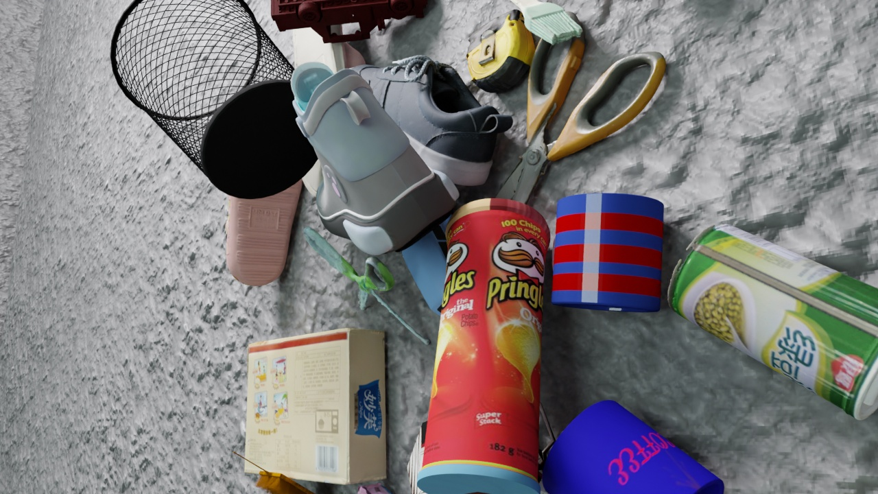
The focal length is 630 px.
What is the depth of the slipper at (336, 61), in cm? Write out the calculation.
Opposite edges: (300, 29), (314, 195)
True size across the line of sight ≈ 20.4 cm
Size in pixels = √((314 - 300)² + (195 - 29)²) = 167 px
Depth = focal length · true size / size in pixels = 630 · 20.4 / 167 = 77.0 cm
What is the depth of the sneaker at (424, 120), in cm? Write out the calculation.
Opposite edges: (354, 67), (488, 177)
True size across the line of sight ≈ 17.0 cm
Size in pixels = √((488 - 354)² + (177 - 67)²) = 173 px
Depth = focal length · true size / size in pixels = 630 · 17.0 / 173 = 61.9 cm
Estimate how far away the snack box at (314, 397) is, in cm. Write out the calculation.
Opposite edges: (315, 332), (315, 482)
True size across the line of sight ≈ 16.8 cm
Size in pixels = 482 - 332 = 150 px
Depth = focal length · true size / size in pixels = 630 · 16.8 / 150 = 70.6 cm
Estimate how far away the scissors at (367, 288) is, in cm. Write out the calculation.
Opposite edges: (303, 229), (429, 343)
True size across the line of sight ≈ 16.9 cm
Size in pixels = √((429 - 303)² + (343 - 229)²) = 170 px
Depth = focal length · true size / size in pixels = 630 · 16.9 / 170 = 62.6 cm
